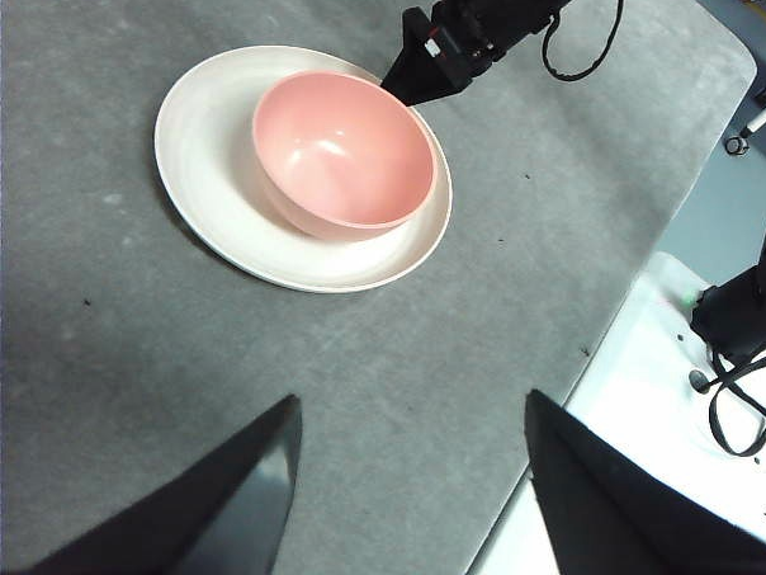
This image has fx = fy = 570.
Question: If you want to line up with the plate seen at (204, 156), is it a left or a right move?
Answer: Looks like left.

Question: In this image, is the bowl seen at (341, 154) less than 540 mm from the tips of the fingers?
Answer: Yes.

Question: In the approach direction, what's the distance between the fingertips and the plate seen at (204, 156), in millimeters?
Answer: 274 mm along the approach axis.

